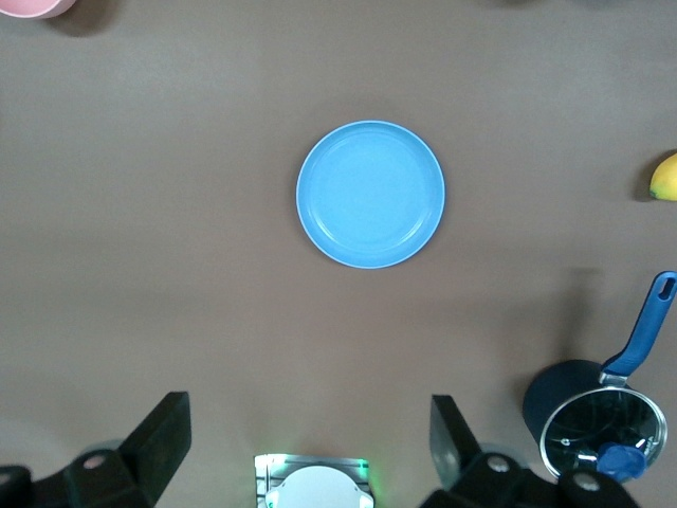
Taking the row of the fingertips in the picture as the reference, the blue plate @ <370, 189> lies above it.
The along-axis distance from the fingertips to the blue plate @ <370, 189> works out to 40.6 centimetres.
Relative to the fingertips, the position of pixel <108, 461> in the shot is lower.
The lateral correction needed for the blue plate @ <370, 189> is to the right.
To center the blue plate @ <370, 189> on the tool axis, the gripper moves 5.5 centimetres right and 10.2 centimetres up.
